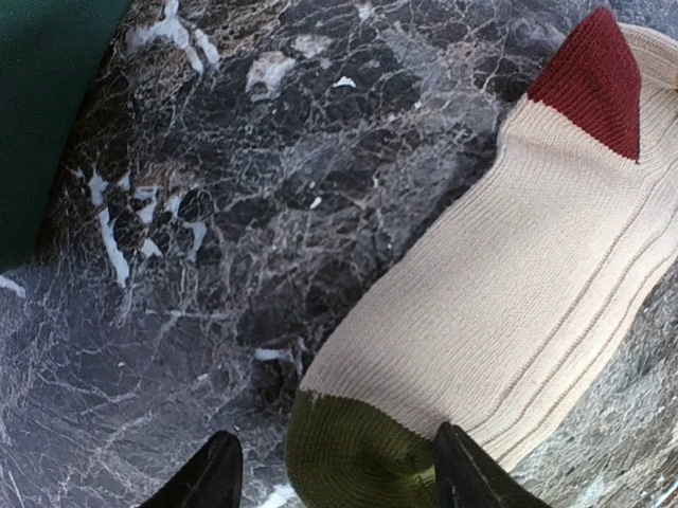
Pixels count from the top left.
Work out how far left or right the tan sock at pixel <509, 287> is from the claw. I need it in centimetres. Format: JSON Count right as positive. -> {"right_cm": 4.7}
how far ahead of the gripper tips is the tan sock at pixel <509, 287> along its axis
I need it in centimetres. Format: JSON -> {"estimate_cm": 1.9}
